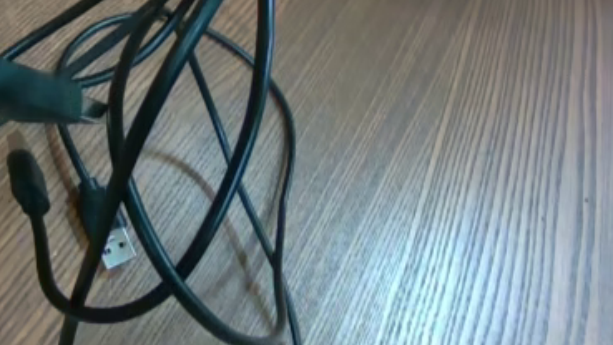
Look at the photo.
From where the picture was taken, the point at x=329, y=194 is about 27 cm away.
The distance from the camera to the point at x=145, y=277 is 20 cm.
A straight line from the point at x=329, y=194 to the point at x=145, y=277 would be 11 cm long.
